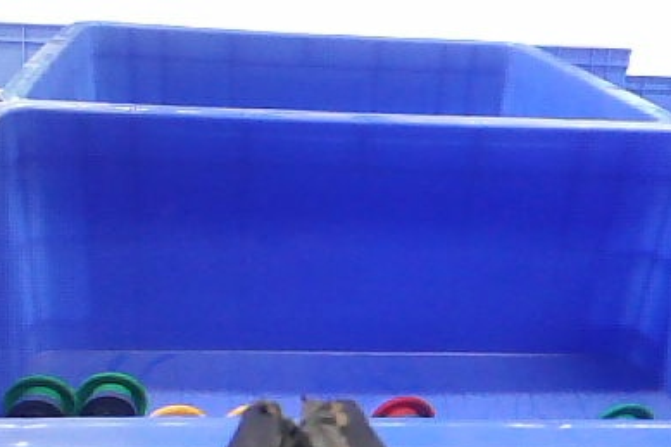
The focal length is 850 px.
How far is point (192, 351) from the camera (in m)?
0.546
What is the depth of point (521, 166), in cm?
51.6
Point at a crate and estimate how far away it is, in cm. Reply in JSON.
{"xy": [97, 61], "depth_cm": 75.6}
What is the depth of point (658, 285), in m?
0.546
